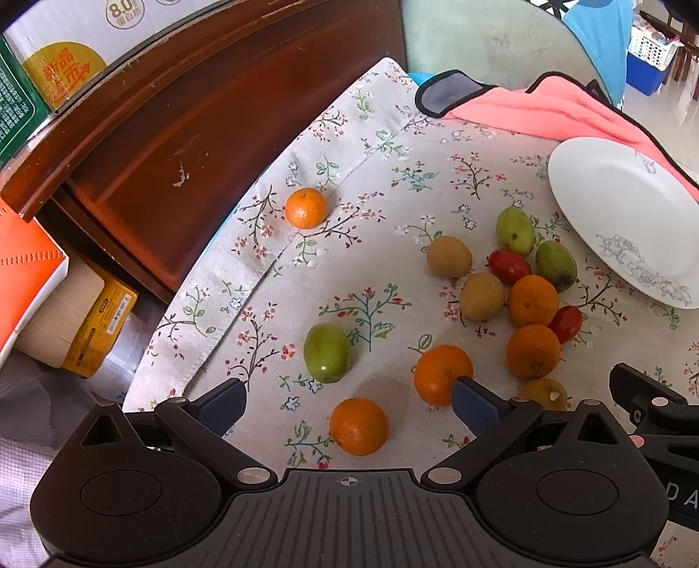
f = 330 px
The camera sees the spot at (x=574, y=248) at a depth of 8.0 inches.
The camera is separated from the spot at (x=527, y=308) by 6.7 inches.
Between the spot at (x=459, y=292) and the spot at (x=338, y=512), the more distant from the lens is the spot at (x=459, y=292).
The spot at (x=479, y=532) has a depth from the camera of 1.6 inches.
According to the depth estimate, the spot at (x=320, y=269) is 9.3 inches from the camera.
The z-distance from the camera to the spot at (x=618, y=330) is 6.6 inches.
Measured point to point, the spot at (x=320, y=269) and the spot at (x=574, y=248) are 7.7 inches apart.
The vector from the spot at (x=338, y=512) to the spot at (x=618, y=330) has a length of 8.7 inches.
